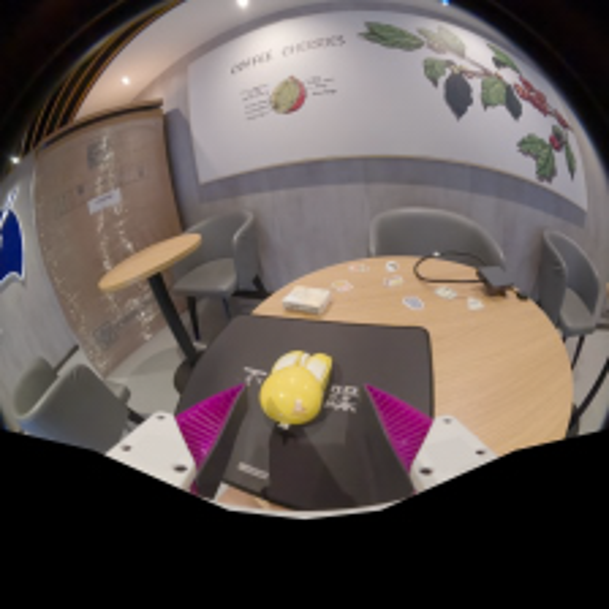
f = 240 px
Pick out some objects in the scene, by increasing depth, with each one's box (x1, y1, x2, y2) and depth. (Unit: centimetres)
1. black mat: [177, 315, 432, 508]; 16.9 cm
2. yellow plush toy: [258, 351, 332, 427]; 19.8 cm
3. black power adapter: [476, 266, 514, 296]; 31.6 cm
4. small white sticker: [402, 296, 424, 310]; 35.1 cm
5. small white sticker: [435, 285, 457, 299]; 36.4 cm
6. small white sticker: [383, 275, 402, 288]; 41.7 cm
7. gray chair: [370, 207, 506, 269]; 101.2 cm
8. gray chair: [171, 209, 269, 340]; 154.2 cm

